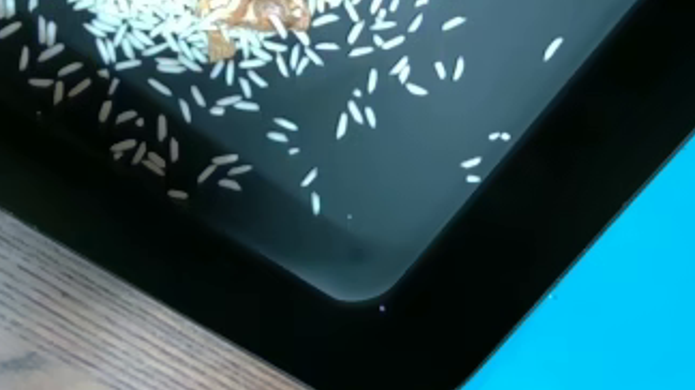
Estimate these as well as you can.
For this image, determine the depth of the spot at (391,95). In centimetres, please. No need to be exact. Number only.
19
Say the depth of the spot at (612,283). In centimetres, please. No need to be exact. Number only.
23
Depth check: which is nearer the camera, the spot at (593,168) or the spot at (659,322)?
spot at (593,168)
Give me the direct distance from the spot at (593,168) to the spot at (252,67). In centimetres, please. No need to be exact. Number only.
9
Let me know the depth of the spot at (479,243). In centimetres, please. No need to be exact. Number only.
20
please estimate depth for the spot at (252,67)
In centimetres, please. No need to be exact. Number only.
18
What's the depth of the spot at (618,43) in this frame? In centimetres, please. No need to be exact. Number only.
20
